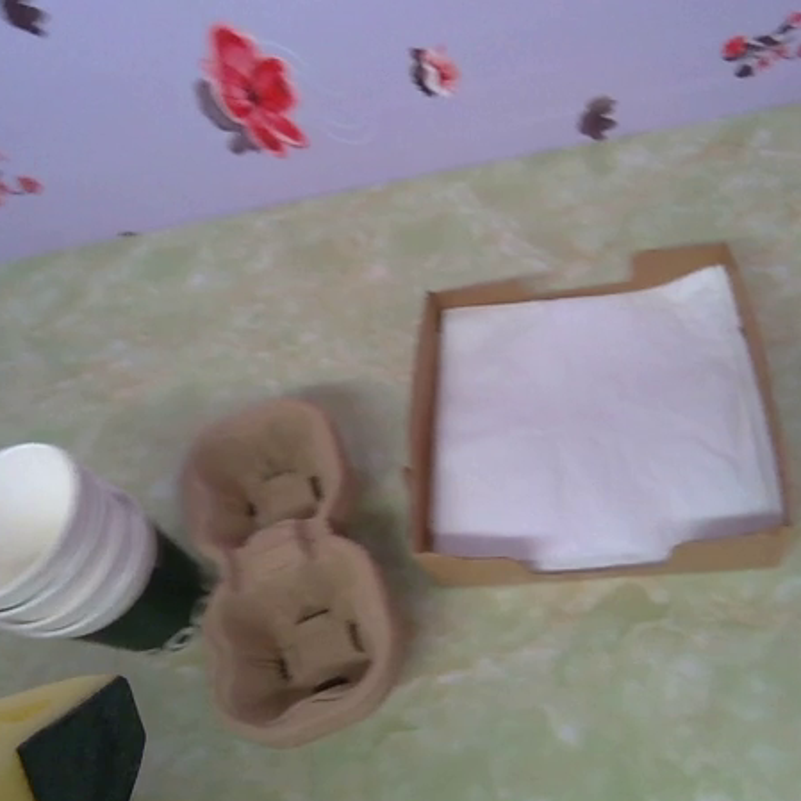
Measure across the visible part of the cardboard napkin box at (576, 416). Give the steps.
Real size ≈ 22.5 cm
Edges: (410, 429), (773, 402)
Size in pixels = sqrt((773 - 410)^2 + (429 - 402)^2) = 364 px
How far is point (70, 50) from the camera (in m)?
0.555
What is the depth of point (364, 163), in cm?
64.4
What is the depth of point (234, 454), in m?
0.470
